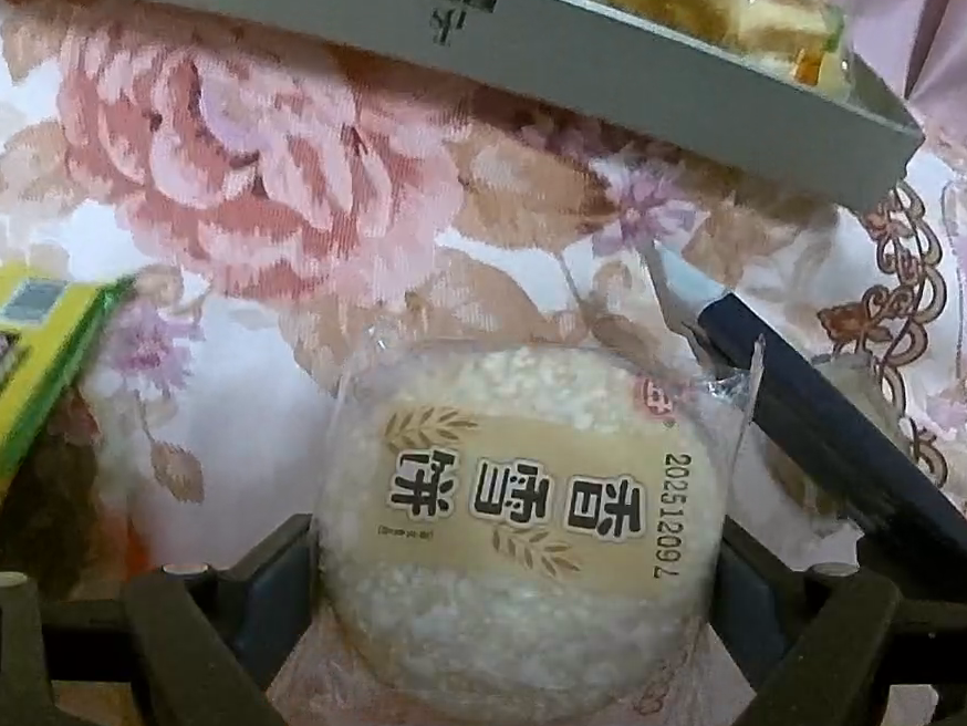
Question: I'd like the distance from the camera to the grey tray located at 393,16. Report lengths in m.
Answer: 0.224 m

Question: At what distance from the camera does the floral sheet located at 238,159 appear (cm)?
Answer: 26.6 cm

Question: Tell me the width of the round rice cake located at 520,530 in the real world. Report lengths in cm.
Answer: 6.8 cm

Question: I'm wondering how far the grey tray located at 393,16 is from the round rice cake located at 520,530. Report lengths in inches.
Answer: 6.3 in

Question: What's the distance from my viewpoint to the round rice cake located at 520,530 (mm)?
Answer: 126 mm

